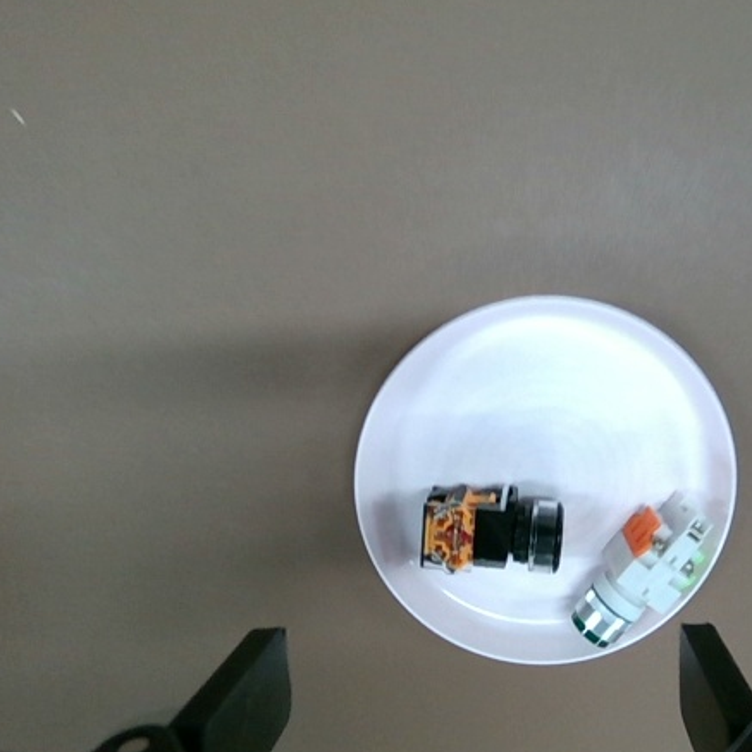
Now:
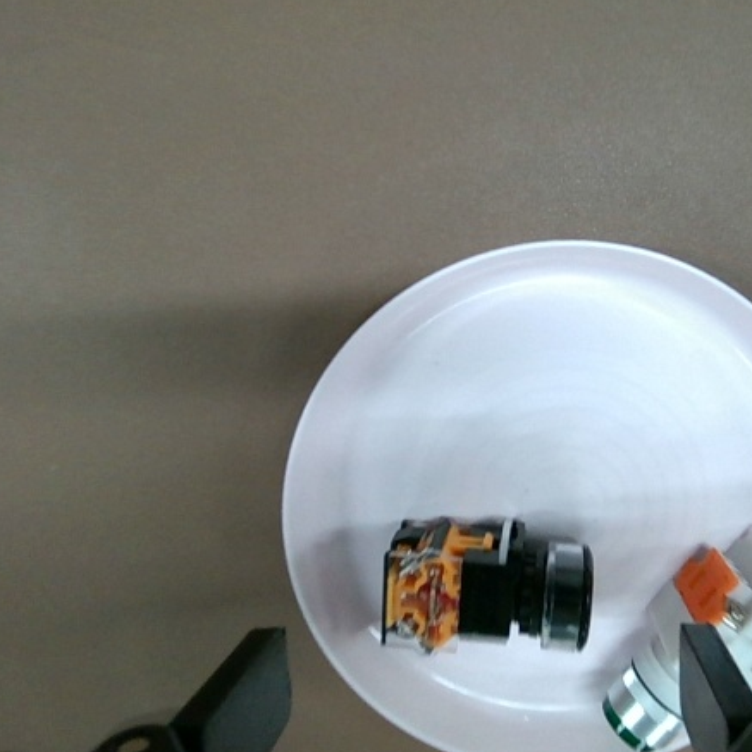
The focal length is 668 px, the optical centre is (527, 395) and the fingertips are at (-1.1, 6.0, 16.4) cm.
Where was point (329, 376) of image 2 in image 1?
[387, 386]
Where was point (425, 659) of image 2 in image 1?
[449, 580]
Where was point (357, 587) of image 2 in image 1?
[402, 532]
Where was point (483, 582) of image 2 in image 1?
[490, 524]
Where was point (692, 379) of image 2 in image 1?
[633, 390]
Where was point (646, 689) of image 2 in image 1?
[601, 602]
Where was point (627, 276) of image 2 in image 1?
[587, 319]
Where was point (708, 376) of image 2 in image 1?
[643, 387]
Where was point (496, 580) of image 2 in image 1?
[498, 522]
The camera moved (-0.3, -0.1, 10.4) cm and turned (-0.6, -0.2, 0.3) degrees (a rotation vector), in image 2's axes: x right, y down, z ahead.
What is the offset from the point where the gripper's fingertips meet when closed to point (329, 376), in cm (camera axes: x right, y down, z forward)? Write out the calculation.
Same point in image 1: (387, 386)
Lens distortion: small
With the camera's turn undone = (387, 386) rotated by (0.6, 0.2, -0.3) degrees = (389, 380)
Shift in x = 389 - 329 = 60 px
Pixels from centre = 389 - 527 = -138 px
Depth = (focal length * move right - pixels from centre * move ahead) / shift = (668 * (-0.3) - (-138) * 10.4) / 60 = (-200.4 - (-1435.2)) / 60 = 1234.8 / 60 = 20.6 cm
Right of the camera = (x - centre x) * depth / focal length = (329 - 527) * 20.6 / 668 = -6.1 cm
Down from the camera = (y - centre y) * depth / focal length = (376 - 395) * 20.6 / 668 = -0.6 cm
Offset = (right, down, depth) - fingertips = (-6.1, -0.6, 20.6) - (-1.1, 6.0, 16.4) = (-5.0, -6.6, 4.2) cm
Between the fingers? no
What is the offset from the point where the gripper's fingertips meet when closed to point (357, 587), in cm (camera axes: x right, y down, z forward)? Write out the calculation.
Same point in image 1: (402, 532)
Lens distortion: small
With the camera's turn undone = (402, 532) rotated by (0.6, 0.2, -0.3) degrees = (405, 525)
Shift in y = 525 - 587 = -62 px
Pixels from centre = 525 - 395 = 130 px
Depth = (focal length * move down - pixels from centre * move ahead) / shift = (668 * (-0.1) - 130 * 10.4) / (-62) = (-66.8 - 1352) / (-62) = -1418.8 / (-62) = 22.9 cm
Right of the camera = (x - centre x) * depth / focal length = (357 - 527) * 22.9 / 668 = -5.8 cm
Down from the camera = (y - centre y) * depth / focal length = (587 - 395) * 22.9 / 668 = 6.6 cm
Offset = (right, down, depth) - fingertips = (-5.8, 6.6, 22.9) - (-1.1, 6.0, 16.4) = (-4.7, 0.6, 6.5) cm
Between the fingers? no
